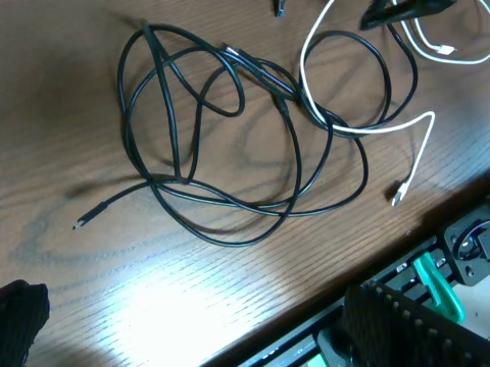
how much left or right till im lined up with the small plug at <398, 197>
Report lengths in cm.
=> right by 22.1 centimetres
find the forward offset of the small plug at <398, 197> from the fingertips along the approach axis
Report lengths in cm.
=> 24.9 centimetres
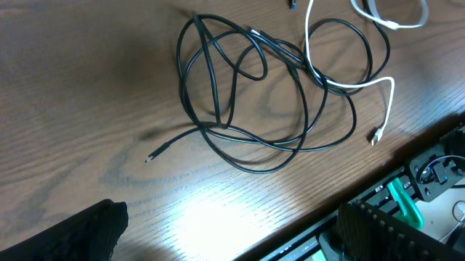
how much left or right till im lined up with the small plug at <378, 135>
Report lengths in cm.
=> right by 22.3 centimetres
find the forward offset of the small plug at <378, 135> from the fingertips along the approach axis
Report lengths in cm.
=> 25.2 centimetres
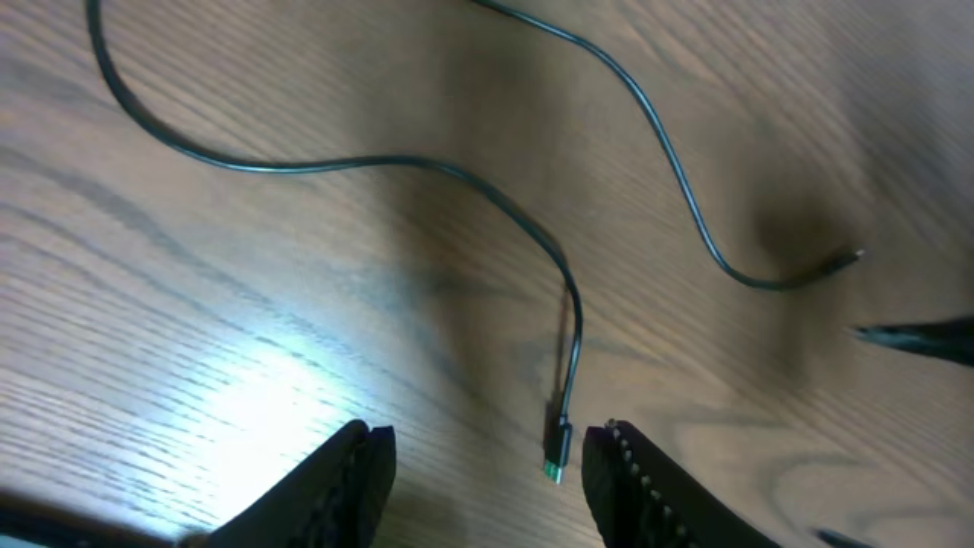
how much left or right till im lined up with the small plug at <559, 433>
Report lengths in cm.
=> right by 4.4 centimetres
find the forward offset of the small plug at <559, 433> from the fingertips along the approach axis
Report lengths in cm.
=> 16.5 centimetres
